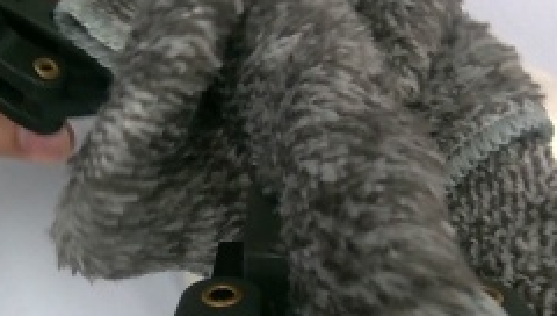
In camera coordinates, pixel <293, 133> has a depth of 8.4 cm.
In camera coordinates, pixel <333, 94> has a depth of 8.3 cm.
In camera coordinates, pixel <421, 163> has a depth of 7.5 cm.
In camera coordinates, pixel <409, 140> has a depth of 7.8 cm.
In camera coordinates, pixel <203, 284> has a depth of 7.9 cm.
